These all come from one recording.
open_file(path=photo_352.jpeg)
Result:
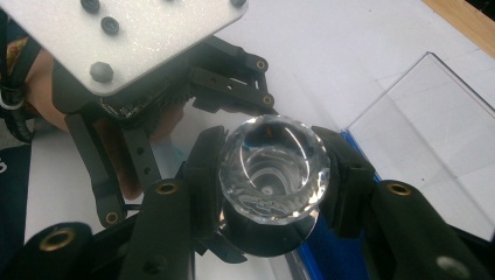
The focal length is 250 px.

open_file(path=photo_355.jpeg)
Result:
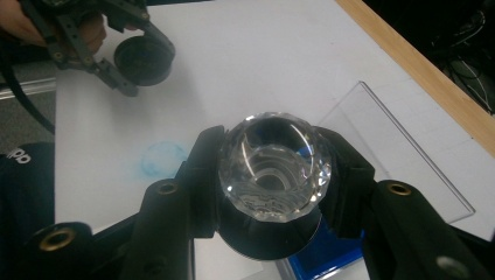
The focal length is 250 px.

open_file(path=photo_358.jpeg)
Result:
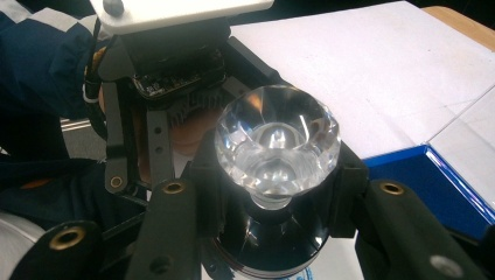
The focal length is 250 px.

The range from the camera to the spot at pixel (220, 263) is 9 centimeters.
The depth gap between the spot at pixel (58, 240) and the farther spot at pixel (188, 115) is 11 centimeters.
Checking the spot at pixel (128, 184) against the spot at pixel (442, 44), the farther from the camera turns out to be the spot at pixel (442, 44).
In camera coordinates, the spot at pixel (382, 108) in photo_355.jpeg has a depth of 23 centimeters.
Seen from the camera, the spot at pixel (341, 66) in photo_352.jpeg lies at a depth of 28 centimeters.
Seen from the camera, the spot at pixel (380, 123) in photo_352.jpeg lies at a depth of 25 centimeters.
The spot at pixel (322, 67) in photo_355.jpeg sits 39 centimeters from the camera.
